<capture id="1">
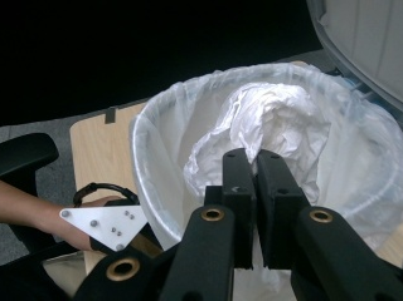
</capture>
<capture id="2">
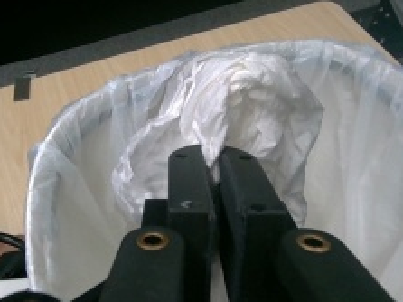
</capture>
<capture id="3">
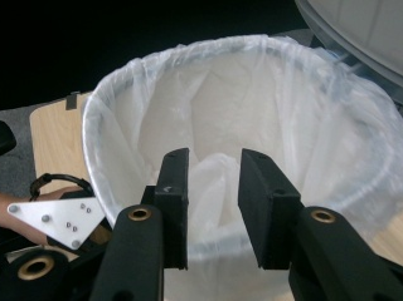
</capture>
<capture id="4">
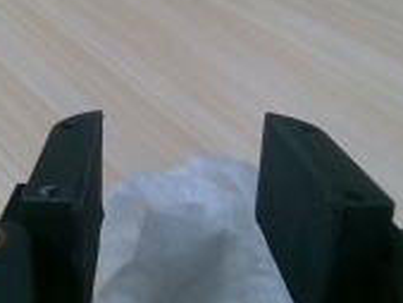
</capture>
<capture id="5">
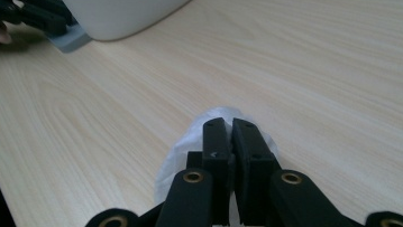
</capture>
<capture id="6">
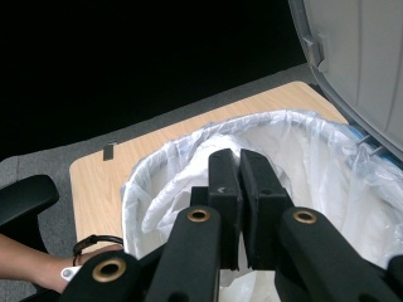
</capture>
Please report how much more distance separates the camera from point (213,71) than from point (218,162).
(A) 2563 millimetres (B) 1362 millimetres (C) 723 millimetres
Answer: (B)
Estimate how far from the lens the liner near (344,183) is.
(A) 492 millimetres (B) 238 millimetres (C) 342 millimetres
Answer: (B)
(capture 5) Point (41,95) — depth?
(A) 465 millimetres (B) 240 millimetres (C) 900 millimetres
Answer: (B)
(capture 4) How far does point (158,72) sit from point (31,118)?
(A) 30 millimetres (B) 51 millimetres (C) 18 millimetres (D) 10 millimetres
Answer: (B)
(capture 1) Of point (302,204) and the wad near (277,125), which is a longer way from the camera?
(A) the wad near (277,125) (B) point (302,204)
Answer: (A)
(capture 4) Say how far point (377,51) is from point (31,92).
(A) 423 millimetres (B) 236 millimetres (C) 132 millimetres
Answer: (C)
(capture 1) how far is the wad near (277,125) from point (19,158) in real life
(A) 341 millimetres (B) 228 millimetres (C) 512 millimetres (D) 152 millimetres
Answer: (C)
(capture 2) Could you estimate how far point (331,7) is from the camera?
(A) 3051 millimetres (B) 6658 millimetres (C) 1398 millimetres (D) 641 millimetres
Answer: (D)
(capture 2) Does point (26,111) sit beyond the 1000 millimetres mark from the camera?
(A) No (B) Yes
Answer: (A)
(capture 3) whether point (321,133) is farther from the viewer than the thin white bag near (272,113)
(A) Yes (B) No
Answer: (B)
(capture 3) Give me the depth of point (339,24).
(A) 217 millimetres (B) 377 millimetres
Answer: (A)
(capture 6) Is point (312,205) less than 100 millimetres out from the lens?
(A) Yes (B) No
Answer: (B)
